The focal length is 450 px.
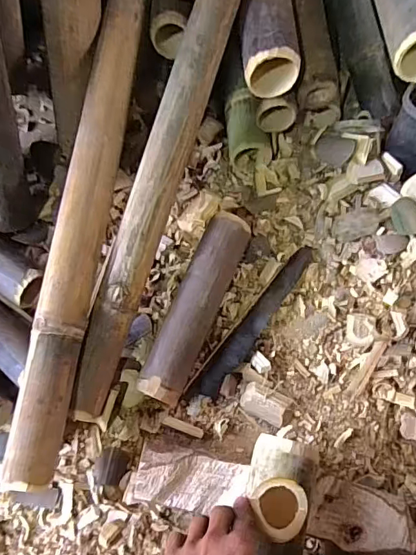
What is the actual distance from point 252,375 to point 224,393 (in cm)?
4.4

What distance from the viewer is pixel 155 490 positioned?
492 mm

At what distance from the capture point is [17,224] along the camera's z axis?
2.144 feet

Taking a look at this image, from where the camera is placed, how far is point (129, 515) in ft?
1.723

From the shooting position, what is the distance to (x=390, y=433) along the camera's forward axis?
557 mm

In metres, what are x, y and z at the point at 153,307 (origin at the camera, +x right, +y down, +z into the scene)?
(-0.076, 0.044, 0.624)

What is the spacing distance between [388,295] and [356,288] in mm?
44

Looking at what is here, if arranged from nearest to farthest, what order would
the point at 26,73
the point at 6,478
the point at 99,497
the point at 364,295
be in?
the point at 6,478, the point at 99,497, the point at 364,295, the point at 26,73

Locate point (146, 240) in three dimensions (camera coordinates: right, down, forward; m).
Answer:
(-0.075, -0.042, 0.554)

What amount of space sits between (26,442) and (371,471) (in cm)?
41.9

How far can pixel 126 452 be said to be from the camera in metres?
0.551

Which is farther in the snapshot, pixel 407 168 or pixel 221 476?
pixel 407 168

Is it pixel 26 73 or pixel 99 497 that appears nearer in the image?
pixel 99 497

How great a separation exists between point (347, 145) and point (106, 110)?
0.355m

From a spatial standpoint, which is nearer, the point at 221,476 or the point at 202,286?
the point at 221,476

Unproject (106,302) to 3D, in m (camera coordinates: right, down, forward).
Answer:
(-0.123, 0.032, 0.546)

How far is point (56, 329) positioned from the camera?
50.8 cm

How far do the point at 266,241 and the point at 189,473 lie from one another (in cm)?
33.7

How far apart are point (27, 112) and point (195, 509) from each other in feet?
2.155

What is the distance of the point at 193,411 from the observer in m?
0.569

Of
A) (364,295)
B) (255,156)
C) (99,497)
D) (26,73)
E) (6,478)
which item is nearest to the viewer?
(6,478)

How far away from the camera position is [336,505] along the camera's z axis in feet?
1.621

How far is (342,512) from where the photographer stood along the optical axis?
0.489m
